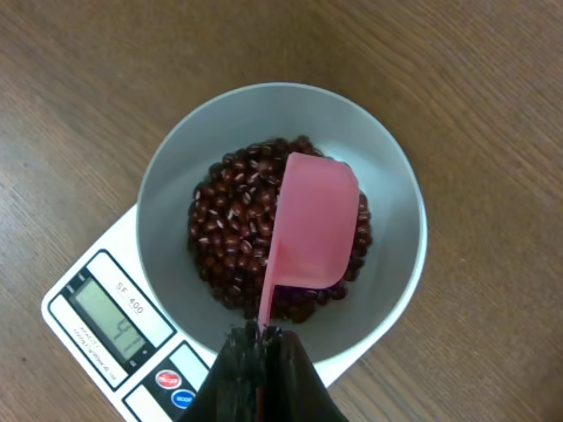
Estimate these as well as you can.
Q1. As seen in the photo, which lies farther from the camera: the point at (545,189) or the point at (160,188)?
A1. That's the point at (545,189).

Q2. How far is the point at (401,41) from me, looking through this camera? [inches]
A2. Its depth is about 10.0 in.

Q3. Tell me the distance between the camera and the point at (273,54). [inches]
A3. The point at (273,54) sits about 10.1 in away.

